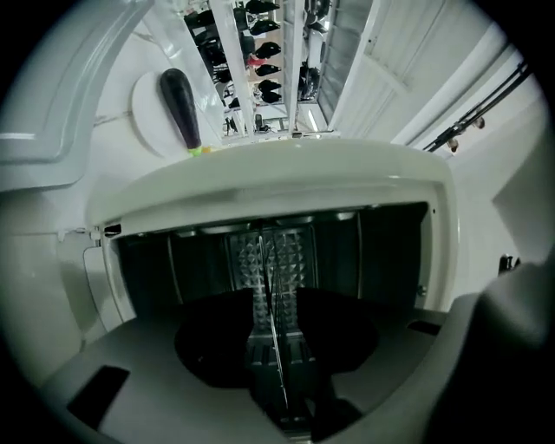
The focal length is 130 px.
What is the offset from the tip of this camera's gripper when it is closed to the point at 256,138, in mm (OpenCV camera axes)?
(-224, -1004, 1173)

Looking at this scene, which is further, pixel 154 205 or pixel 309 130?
pixel 309 130

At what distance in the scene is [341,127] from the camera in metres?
2.554

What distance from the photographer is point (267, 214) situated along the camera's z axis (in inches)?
2.71

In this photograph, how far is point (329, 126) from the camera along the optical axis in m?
1.172

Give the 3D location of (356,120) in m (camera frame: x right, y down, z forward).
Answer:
(1.604, -2.080, 1.948)

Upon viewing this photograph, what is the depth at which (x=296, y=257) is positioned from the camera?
296 millimetres

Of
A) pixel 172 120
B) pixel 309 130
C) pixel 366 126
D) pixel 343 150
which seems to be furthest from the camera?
pixel 366 126

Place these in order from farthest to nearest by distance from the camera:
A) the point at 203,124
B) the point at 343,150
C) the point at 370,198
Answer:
the point at 203,124 > the point at 370,198 > the point at 343,150

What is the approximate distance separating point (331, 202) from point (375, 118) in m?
2.767

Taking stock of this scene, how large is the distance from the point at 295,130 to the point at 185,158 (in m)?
1.429

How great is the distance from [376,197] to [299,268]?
10.22 inches

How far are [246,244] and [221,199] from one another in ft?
0.823

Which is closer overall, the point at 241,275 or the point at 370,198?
the point at 370,198

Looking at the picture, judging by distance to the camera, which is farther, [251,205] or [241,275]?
[241,275]

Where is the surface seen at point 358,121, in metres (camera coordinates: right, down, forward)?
(1.611, -2.010, 1.918)

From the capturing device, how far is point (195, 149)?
0.637 ft

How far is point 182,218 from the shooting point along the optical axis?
0.069m

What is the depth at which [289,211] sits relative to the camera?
0.060m

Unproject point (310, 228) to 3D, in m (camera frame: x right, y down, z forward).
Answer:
(0.079, 0.009, 0.290)

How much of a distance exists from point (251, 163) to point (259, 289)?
0.309 metres

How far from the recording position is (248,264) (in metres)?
0.294

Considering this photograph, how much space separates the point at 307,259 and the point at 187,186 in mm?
289

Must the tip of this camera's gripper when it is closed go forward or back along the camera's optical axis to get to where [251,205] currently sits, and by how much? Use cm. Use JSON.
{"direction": "back", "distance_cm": 4.6}

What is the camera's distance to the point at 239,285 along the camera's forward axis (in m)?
0.291

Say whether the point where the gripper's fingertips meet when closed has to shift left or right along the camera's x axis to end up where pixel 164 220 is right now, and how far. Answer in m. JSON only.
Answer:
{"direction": "left", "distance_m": 0.077}

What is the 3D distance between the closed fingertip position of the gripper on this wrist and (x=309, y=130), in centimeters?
164.7
